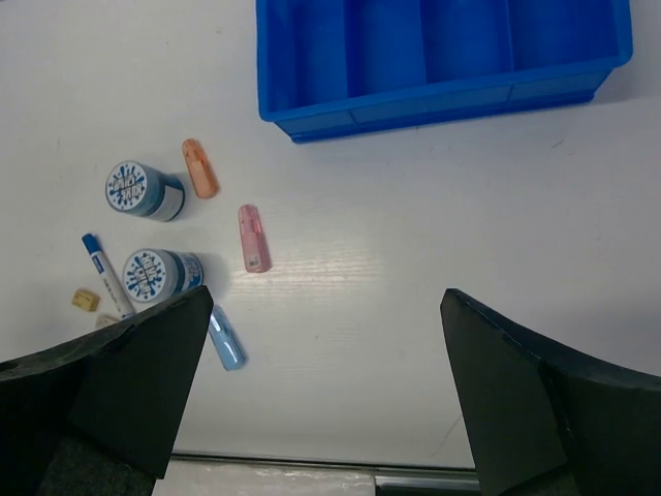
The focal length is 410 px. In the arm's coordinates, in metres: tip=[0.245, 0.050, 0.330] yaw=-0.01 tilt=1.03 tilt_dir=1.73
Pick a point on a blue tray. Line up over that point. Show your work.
Blue tray: pixel (347, 67)
Spot straight below the gripper: (415, 298)
Gap right in the picture ≈ -0.064 m
Gap up in the picture ≈ 0.255 m
Picture right, in the arm's axes = (cos(yaw), sin(yaw)) = (cos(-0.01), sin(-0.01)) = (1.000, -0.010)
Picture up, in the arm's axes = (-sin(yaw), cos(yaw)) = (0.010, 1.000)
Move = gap right * picture right + gap up * picture up = -0.064 * (1.000, -0.010) + 0.255 * (0.010, 1.000) = (-0.061, 0.256) m
New position = tip + move = (0.245, 0.050) + (-0.061, 0.256) = (0.184, 0.306) m
Distance to move = sqrt((-0.061)^2 + 0.256^2) = 0.263 m
Lined up before the move (within 0.02 m)? 0.263 >= 0.02, so no
